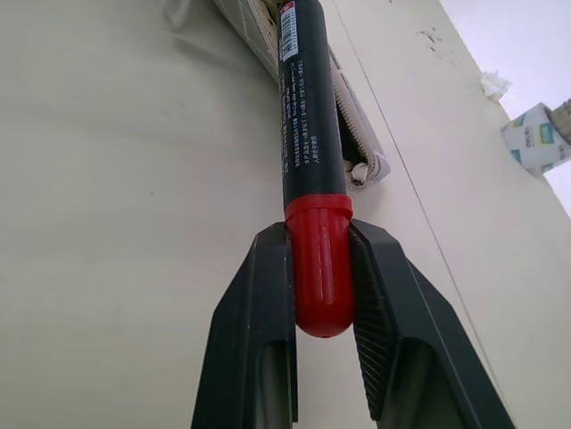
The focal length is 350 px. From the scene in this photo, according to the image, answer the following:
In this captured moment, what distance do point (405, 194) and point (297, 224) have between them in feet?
0.810

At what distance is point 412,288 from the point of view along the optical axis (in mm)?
67

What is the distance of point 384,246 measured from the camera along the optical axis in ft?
0.258

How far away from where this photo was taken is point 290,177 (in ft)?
0.330

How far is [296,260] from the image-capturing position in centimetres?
8.7

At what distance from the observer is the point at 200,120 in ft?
0.658

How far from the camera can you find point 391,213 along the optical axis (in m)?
0.285

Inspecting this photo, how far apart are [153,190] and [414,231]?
0.214 metres

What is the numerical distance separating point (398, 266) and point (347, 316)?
0.058 ft

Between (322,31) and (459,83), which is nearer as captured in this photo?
(322,31)

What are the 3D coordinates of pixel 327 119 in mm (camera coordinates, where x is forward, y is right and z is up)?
(108, 14, 29)

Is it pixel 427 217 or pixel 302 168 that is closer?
pixel 302 168

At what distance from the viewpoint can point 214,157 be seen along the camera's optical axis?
7.59 inches

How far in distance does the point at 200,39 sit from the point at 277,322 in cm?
22.5

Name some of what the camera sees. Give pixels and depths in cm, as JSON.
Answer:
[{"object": "red marker", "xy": [308, 135], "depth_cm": 10.4}]

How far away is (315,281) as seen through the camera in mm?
82

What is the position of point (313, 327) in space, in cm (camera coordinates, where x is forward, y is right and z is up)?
(8.1, 0.7, -2.6)
